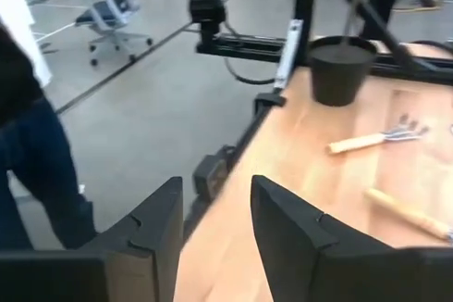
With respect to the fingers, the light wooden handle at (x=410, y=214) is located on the right.
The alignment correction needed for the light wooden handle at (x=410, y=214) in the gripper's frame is 10.2 in right and 6.2 in down.
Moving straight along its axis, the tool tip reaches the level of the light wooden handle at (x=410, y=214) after 8.2 in.
